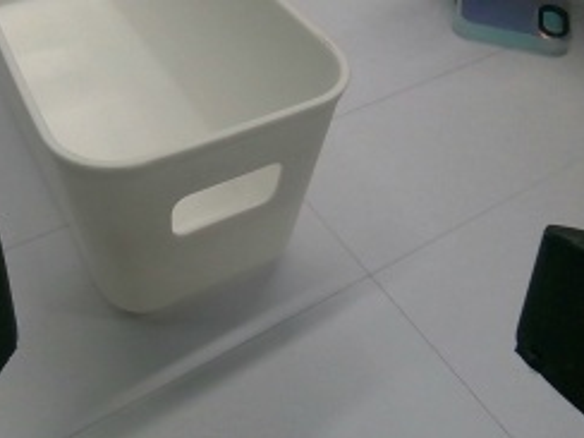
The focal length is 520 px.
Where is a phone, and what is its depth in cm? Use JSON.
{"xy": [525, 25], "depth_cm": 34.4}
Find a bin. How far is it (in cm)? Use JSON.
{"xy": [178, 92], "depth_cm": 29.2}
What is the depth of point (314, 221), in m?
0.25
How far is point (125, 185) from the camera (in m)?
0.14
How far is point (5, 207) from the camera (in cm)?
24.6
